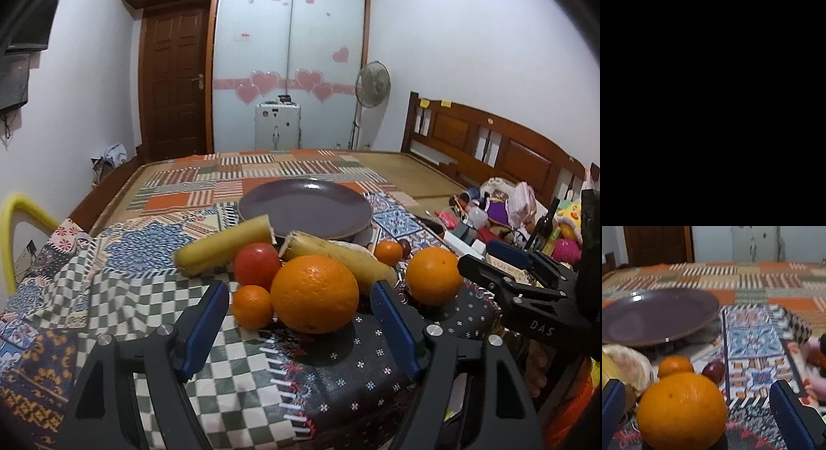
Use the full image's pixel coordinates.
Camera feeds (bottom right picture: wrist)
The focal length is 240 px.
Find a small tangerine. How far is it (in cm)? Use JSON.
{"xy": [675, 366], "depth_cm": 21.7}
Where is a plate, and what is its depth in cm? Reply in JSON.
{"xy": [654, 316], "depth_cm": 35.9}
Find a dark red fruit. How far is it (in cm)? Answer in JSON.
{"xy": [714, 369], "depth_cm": 22.5}
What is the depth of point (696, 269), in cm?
131.1
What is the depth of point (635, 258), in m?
2.926
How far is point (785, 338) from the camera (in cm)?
28.4
